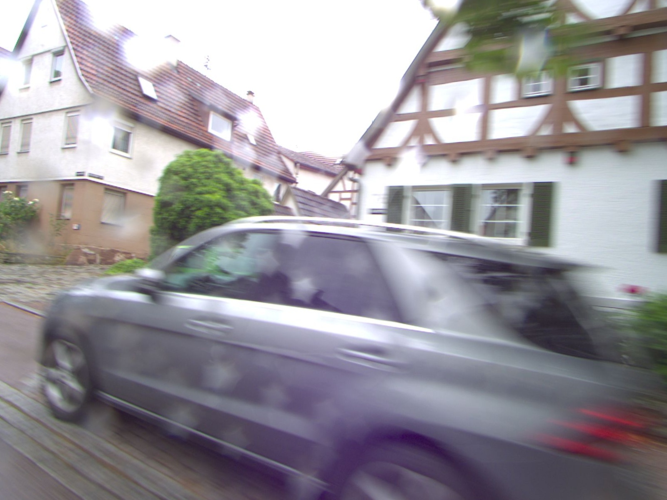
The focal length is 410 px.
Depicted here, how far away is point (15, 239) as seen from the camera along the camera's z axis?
14.7 metres

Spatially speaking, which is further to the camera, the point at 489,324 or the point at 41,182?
the point at 41,182

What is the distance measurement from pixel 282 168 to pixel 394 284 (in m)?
23.3

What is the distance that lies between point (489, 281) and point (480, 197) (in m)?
7.84

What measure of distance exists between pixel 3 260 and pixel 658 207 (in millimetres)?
17383

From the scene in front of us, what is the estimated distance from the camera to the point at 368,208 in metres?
10.5

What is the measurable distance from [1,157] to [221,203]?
1311cm

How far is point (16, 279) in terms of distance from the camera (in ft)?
34.7

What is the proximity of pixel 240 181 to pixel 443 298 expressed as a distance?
11.3m

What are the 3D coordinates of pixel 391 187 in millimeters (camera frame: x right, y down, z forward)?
(1412, -1477, 10173)

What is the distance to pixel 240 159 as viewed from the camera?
68.2 feet

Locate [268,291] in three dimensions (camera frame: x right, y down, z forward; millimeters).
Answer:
(-400, 244, 2525)

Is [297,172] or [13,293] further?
[297,172]

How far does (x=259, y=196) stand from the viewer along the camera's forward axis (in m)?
13.6

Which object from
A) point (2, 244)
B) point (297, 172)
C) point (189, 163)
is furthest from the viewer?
point (297, 172)

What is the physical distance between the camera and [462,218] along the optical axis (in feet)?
30.5

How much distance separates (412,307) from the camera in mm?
2078

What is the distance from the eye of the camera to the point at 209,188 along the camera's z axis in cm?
1153

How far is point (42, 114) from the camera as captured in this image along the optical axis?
16.3 m

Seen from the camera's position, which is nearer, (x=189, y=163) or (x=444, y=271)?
(x=444, y=271)

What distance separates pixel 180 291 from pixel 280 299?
0.91 meters

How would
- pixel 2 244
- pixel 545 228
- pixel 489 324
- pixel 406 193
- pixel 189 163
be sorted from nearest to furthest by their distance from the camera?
pixel 489 324 < pixel 545 228 < pixel 406 193 < pixel 189 163 < pixel 2 244

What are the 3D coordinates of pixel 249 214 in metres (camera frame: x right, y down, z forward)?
(-2.59, -1.05, 12.59)
